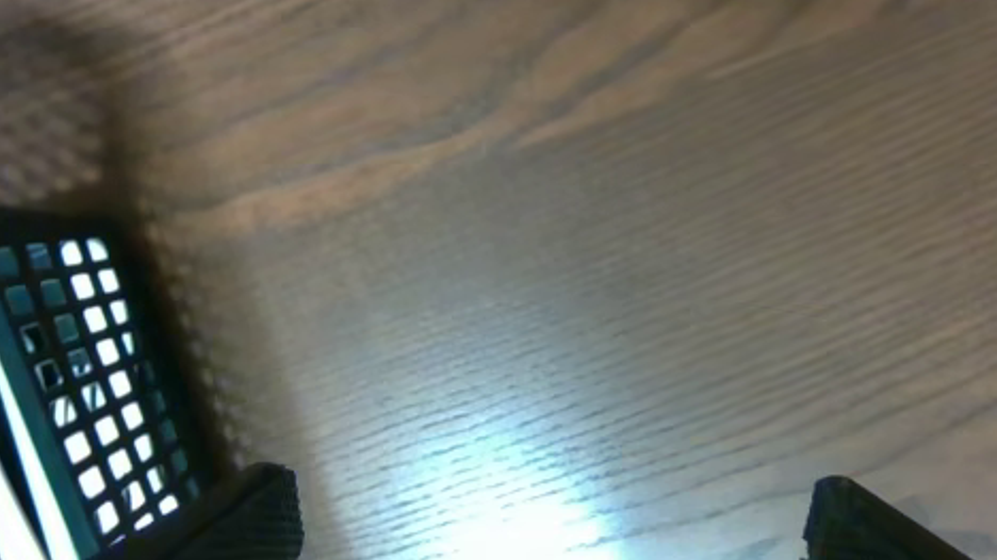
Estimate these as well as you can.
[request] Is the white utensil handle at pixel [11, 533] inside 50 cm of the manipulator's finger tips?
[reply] Yes
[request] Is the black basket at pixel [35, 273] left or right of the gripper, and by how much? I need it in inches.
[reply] 6.4 left
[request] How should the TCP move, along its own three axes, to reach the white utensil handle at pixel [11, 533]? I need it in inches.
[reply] 8.7 left, then 5.6 down, then 5.4 forward
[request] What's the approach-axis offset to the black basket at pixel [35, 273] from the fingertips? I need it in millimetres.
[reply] 123
